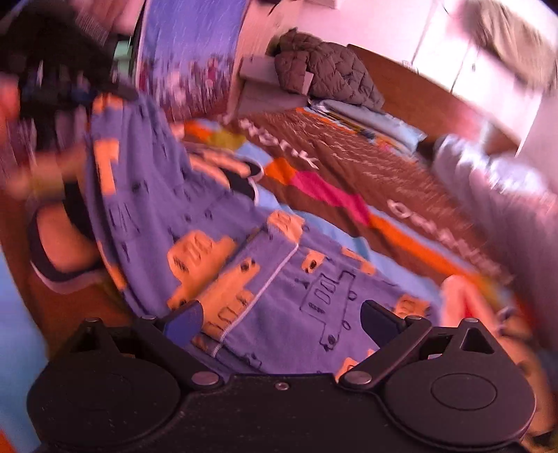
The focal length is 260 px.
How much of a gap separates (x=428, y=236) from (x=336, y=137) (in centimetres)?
56.4

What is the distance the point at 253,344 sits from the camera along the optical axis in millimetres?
156

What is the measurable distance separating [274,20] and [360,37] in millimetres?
626

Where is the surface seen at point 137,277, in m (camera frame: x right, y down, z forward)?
(-0.094, 0.024, 0.150)

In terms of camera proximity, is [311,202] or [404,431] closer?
[404,431]

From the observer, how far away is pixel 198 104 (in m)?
0.94

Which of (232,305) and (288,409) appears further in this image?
(232,305)

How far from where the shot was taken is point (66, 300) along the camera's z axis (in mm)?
122

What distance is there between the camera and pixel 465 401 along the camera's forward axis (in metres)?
0.04

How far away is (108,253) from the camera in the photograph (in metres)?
0.15

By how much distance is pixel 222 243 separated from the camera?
22.5 centimetres

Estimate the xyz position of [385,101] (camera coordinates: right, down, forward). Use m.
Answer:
(0.682, -0.920, 1.448)

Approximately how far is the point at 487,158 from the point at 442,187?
72.2 cm

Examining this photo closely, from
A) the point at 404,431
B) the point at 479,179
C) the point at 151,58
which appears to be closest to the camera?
the point at 404,431

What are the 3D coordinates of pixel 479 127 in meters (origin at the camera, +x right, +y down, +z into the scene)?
(1.362, -0.788, 1.295)

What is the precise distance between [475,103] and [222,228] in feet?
6.64

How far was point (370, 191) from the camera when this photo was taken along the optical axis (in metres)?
0.52

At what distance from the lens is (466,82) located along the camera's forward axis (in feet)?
4.05

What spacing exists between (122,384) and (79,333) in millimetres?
39

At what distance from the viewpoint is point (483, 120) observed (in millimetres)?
1263

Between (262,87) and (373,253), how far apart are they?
132.6 cm

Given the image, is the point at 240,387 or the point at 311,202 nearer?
the point at 240,387

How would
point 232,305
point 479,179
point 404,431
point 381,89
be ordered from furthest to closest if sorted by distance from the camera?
point 381,89, point 479,179, point 232,305, point 404,431
